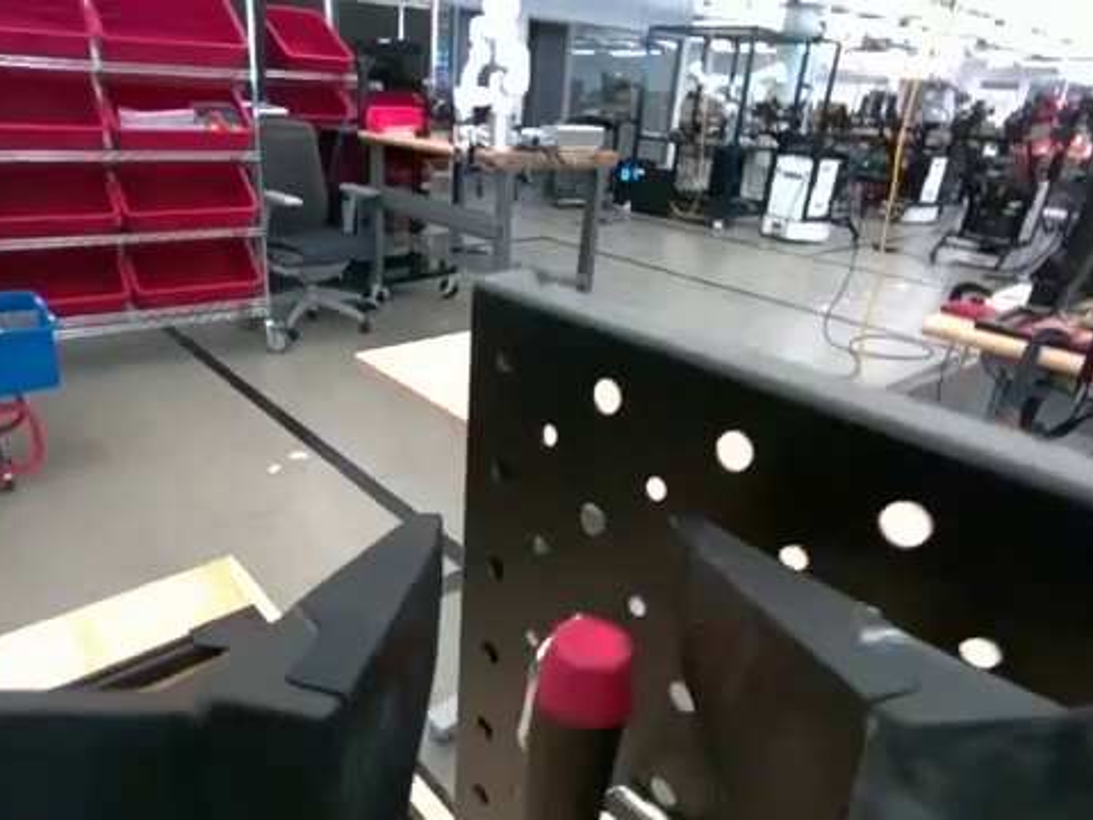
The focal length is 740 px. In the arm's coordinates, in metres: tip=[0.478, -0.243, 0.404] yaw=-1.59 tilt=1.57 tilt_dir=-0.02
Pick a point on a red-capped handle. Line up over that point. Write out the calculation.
Red-capped handle: at (581, 682)
Going straight down, the gripper lands at: (556, 620)
Offset right in the picture: about 0.003 m
Offset up in the picture: about -0.009 m
Picture right, in the arm's axes = (cos(yaw), sin(yaw)) = (cos(-1.59), sin(-1.59)) = (-0.019, -1.000)
Picture up, in the arm's axes = (-sin(yaw), cos(yaw)) = (1.000, -0.019)
Move = offset right * picture right + offset up * picture up = 0.003 * (-0.019, -1.000) + (-0.009) * (1.000, -0.019) = (-0.009, -0.003) m
New position = tip + move = (0.478, -0.243) + (-0.009, -0.003) = (0.469, -0.246) m
Length of the move = sqrt((-0.009)^2 + (-0.003)^2) = 0.009 m
Lined up to begin with (within 0.02 m)? 0.009 < 0.02, so yes
